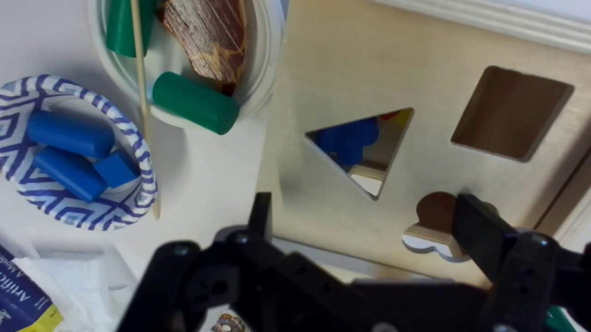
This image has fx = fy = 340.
**Question:** depth of the thin stick @ <142, 92>
**Answer:** Depth: 0.267 m.

**Question:** i need the depth for the spot at <516, 228>
**Answer:** The spot at <516, 228> sits about 0.161 m away.

**Question:** The white plate @ <270, 41> closer than the lid @ <424, 152>? Reply YES or NO.
**Answer:** NO

**Question:** Estimate, in the real 3D scene, the distance from the thin stick @ <142, 92> to the spot at <551, 170>.
**Answer:** That's roughly 0.269 m.

